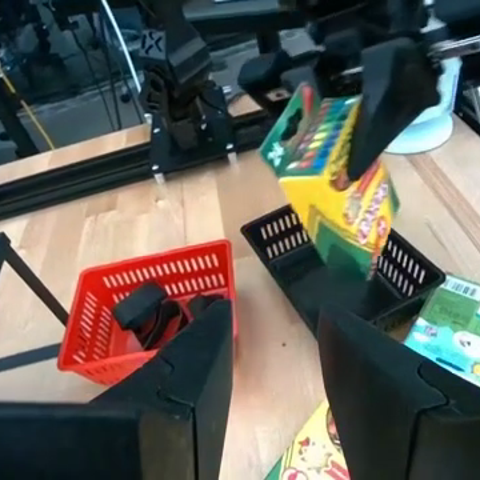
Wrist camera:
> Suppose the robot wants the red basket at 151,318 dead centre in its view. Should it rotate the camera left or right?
left
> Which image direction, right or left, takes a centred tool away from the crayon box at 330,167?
left
